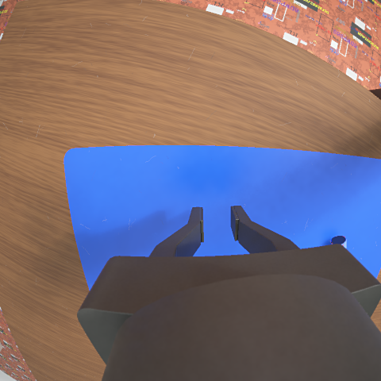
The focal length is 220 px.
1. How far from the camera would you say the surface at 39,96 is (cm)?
17.3
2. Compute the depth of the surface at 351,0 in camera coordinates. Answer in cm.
62.3
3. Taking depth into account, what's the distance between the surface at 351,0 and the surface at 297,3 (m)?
0.399
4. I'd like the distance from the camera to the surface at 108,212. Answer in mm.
202
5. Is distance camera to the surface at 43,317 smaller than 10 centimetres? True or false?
false
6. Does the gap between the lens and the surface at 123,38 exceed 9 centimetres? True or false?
true
